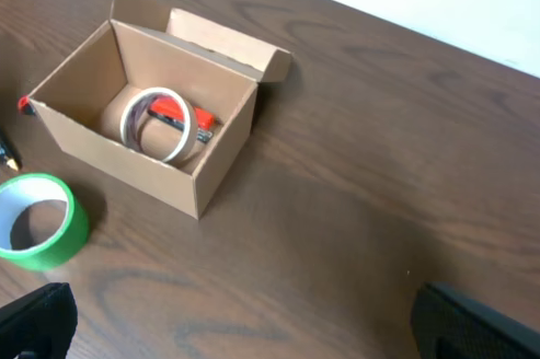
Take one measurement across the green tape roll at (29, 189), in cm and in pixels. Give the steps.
Real size ≈ 9.9 cm
Edges: (3, 183), (59, 264)
Size in pixels = sqrt((59 - 3)^2 + (264 - 183)^2) = 98 px
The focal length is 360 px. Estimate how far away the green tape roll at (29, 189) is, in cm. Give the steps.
Depth = focal length * real size / size in pixels = 360 * 9.9 / 98 = 36.4 cm
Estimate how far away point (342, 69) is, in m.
0.531
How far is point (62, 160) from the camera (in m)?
0.426
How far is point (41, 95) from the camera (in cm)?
35.5
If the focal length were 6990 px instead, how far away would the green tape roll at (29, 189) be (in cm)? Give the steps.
Depth = focal length * real size / size in pixels = 6990 * 9.9 / 98 = 706.1 cm
